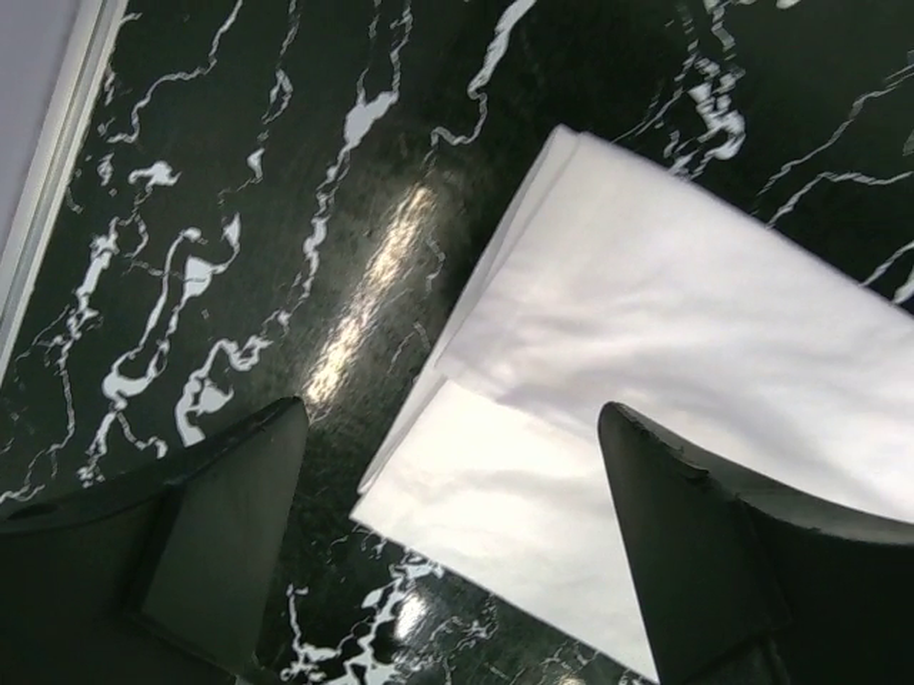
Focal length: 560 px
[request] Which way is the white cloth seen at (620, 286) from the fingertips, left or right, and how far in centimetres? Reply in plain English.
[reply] The horizontal offset in the image from the tool tip to the white cloth is 7.1 cm right.
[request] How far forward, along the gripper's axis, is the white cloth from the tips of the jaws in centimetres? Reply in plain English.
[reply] Along where the gripper points, the separation between its tips and the white cloth is 9.4 cm.
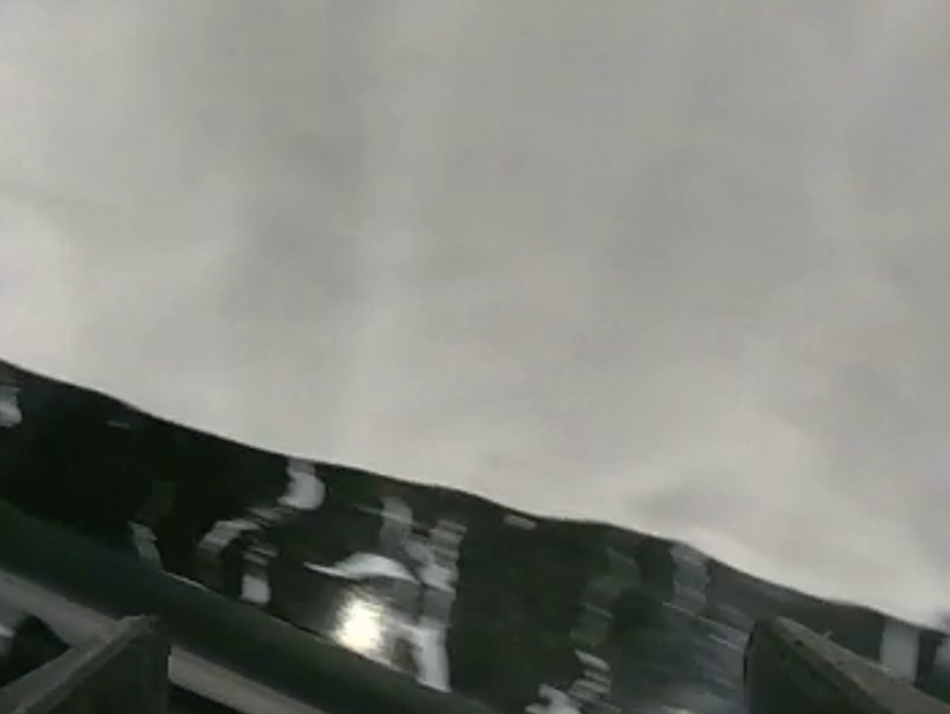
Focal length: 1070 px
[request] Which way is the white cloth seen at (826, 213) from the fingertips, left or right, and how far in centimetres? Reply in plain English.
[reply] The horizontal offset in the image from the tool tip to the white cloth is 6.2 cm right.
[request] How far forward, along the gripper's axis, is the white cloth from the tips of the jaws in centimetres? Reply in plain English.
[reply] Along where the gripper points, the separation between its tips and the white cloth is 6.9 cm.
